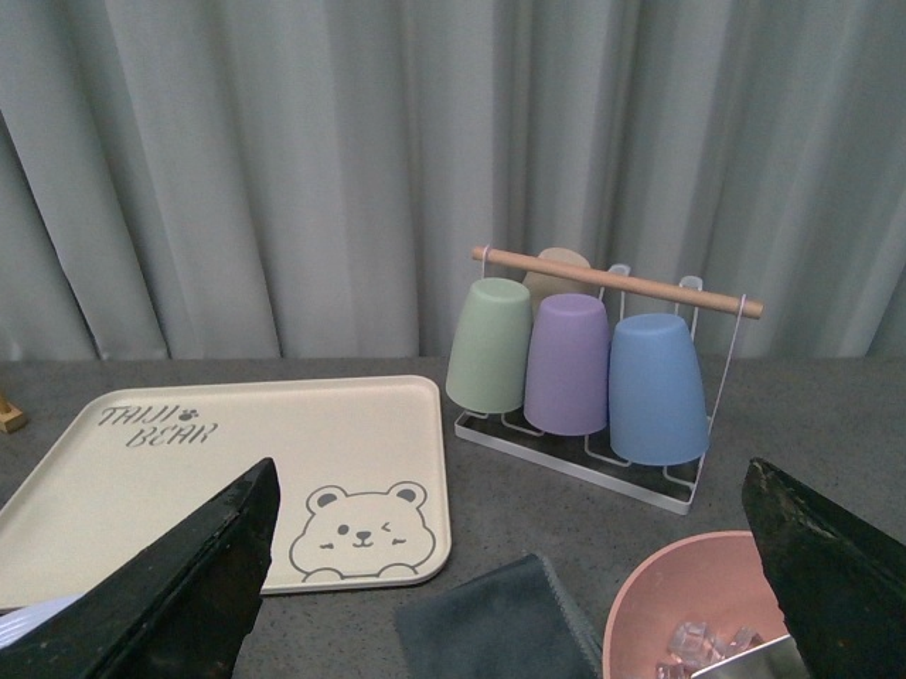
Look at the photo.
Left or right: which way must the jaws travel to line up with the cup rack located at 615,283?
Confirmed: right.

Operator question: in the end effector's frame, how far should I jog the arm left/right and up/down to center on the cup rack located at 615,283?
Shift 0.130 m right and 0.127 m down.

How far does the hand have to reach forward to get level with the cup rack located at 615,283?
0.373 m forward.

